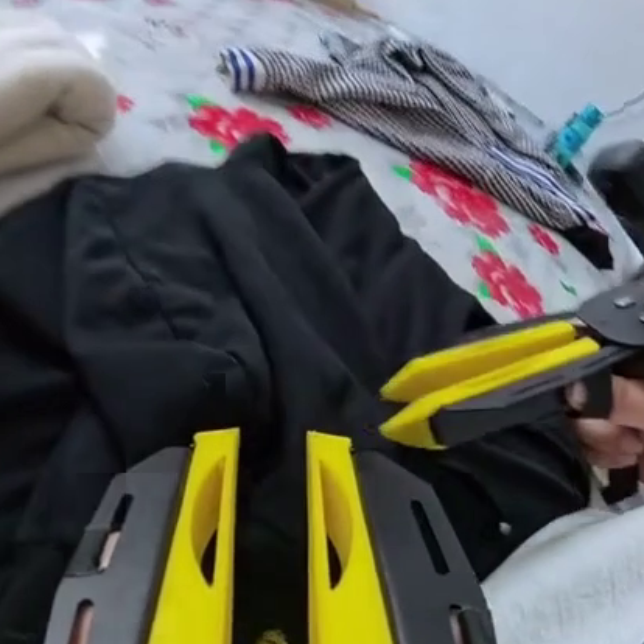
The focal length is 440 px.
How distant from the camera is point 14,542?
0.634 ft

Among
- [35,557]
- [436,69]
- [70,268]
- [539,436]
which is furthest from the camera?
[436,69]

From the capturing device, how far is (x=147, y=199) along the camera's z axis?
38.8 cm

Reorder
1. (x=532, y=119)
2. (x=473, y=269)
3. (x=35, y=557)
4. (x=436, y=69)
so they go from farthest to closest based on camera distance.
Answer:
(x=532, y=119) > (x=436, y=69) > (x=473, y=269) > (x=35, y=557)

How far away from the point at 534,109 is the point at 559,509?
66.64 inches

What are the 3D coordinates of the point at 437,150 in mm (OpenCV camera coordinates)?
(230, -349, 853)

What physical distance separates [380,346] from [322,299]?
0.07 meters

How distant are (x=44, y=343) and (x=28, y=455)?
8.3 centimetres

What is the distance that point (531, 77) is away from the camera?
1.53m

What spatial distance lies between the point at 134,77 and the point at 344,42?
74.1 cm

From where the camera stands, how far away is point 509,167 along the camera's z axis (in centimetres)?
98.0

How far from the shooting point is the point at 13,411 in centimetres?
23.9

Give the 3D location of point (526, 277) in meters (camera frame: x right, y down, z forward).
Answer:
(0.350, -0.089, 0.727)

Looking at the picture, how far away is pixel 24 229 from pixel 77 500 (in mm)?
229

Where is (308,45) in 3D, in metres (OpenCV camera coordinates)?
(-0.021, -0.767, 1.119)

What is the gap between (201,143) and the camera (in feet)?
1.90

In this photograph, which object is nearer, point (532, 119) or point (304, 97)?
point (304, 97)

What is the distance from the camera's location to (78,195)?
35.0cm

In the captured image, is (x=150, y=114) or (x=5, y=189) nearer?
(x=5, y=189)

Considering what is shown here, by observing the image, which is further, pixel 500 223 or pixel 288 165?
pixel 500 223

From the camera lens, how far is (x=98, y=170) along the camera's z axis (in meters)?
0.47

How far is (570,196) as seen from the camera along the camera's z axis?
3.268 ft

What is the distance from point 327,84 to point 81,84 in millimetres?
518
